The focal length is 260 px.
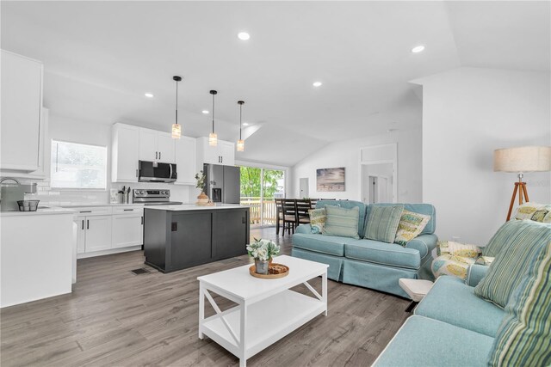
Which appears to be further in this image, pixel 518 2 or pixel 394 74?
pixel 394 74

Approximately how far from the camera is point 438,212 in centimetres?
363

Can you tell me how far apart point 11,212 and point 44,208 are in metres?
0.70

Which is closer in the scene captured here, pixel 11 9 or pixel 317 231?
pixel 11 9

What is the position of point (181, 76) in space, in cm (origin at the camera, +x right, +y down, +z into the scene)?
(-135, -154, 371)

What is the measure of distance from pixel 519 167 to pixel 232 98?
4.07 metres

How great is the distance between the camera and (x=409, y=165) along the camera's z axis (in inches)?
264

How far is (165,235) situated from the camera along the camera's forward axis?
3.43 meters

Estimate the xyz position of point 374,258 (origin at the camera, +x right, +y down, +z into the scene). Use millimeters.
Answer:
(1091, 829, 2861)

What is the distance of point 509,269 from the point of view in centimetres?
140

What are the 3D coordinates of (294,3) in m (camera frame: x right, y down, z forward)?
(0.16, -1.57, 2.24)

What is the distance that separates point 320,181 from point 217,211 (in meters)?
5.03

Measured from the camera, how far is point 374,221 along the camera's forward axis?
3252mm

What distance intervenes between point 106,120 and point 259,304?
4.59 m

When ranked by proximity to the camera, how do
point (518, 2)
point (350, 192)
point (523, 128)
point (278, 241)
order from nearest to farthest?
point (518, 2) < point (523, 128) < point (278, 241) < point (350, 192)

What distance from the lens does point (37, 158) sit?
277 cm

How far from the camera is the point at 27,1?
7.37ft

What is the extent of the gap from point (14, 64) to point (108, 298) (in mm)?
2579

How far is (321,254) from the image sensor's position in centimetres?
332

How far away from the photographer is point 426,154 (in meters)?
3.74

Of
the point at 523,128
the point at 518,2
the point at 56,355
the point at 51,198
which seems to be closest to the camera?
the point at 56,355

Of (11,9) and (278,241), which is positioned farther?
(278,241)

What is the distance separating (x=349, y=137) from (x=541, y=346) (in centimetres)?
731
